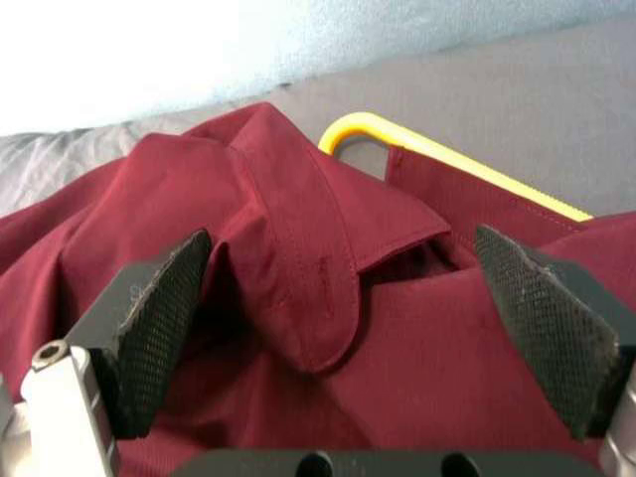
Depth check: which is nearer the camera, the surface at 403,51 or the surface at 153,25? surface at 403,51
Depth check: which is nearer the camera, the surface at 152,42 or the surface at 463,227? surface at 463,227
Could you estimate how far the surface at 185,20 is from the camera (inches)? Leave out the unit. 14.5
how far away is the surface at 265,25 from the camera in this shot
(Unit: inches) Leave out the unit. 13.6
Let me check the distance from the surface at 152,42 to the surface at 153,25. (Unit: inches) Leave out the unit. 0.7
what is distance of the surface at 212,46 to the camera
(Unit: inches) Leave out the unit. 14.9
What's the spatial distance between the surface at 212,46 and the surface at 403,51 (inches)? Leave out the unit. 8.7
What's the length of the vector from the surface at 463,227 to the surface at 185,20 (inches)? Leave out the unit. 14.2
